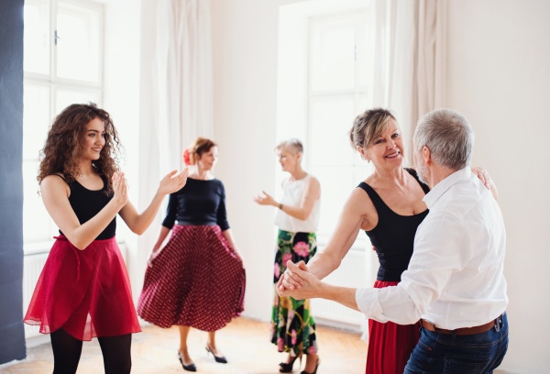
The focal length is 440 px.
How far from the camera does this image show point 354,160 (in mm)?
4539

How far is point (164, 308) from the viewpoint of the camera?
10.8 feet

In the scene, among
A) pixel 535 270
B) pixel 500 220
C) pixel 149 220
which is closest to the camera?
pixel 500 220

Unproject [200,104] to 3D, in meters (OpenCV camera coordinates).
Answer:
(-0.76, -0.85, 4.53)

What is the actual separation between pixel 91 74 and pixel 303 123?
7.35 ft

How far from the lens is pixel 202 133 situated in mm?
4551

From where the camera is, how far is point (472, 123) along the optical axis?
343 centimetres

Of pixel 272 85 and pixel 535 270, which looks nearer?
pixel 535 270

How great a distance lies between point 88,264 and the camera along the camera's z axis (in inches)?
84.0

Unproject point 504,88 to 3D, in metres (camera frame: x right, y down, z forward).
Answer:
(1.70, -0.73, 3.29)

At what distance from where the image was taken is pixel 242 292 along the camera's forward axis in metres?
3.46

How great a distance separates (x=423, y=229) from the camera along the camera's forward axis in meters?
1.33

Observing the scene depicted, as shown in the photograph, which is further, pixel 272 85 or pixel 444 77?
pixel 272 85

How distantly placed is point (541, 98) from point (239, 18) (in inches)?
116

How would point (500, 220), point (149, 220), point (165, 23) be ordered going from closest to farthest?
point (500, 220)
point (149, 220)
point (165, 23)

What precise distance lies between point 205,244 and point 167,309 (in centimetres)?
55

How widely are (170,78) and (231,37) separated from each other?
918 millimetres

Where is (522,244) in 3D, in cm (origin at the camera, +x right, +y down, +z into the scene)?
(181, 42, 325)

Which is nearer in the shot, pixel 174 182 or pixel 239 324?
pixel 174 182

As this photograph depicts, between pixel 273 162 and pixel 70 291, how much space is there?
8.78ft

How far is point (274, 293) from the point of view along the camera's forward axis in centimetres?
350

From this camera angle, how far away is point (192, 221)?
11.3 feet

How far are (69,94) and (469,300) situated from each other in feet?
13.6
